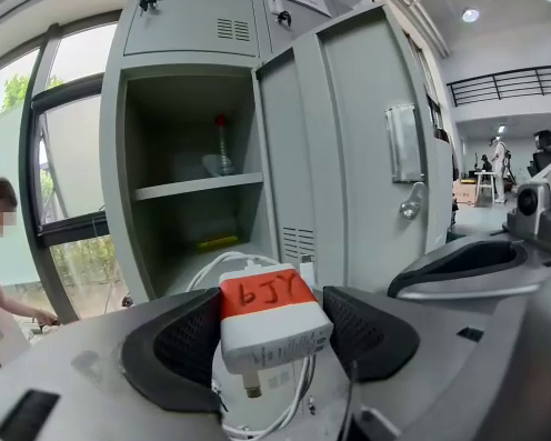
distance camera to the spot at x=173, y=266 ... 16 in
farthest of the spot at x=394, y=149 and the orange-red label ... the spot at x=394, y=149
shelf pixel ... x=198, y=188
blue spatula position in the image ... blue spatula not found
